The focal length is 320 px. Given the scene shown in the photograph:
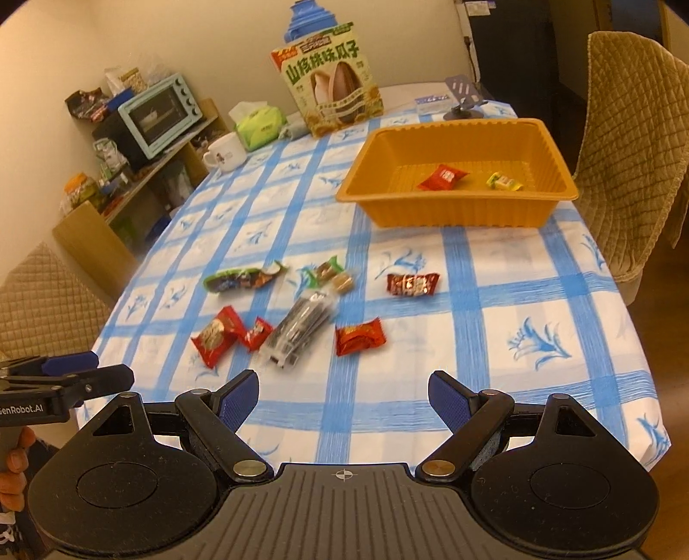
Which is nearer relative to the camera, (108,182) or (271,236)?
(271,236)

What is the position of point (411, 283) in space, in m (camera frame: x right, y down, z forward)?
(0.067, -0.015, 0.317)

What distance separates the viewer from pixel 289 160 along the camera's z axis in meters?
0.674

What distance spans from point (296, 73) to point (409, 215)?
1.559 ft

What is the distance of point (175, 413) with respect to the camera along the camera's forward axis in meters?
0.079

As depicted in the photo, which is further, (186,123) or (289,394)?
(186,123)

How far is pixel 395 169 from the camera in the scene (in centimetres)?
49.1

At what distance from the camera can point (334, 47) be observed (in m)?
0.546

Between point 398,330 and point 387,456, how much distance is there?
0.396ft

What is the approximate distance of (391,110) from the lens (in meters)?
0.696

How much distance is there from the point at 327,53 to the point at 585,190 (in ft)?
2.737

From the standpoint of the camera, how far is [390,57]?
3.481ft

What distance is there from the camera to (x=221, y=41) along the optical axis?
1054mm

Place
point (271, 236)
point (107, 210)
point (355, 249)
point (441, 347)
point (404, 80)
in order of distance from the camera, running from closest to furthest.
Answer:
point (441, 347), point (355, 249), point (271, 236), point (107, 210), point (404, 80)

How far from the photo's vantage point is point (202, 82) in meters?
1.230

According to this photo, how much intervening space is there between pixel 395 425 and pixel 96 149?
1.570 meters

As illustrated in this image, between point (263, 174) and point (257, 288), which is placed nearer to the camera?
point (257, 288)

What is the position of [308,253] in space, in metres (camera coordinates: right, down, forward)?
(-0.047, -0.058, 0.423)

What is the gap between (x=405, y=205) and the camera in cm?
35.5

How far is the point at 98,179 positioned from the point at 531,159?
1616 millimetres

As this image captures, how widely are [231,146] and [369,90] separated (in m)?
0.369

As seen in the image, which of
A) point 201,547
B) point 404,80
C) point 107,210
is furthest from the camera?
point 404,80

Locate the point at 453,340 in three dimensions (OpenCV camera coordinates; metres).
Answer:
(0.099, 0.038, 0.279)
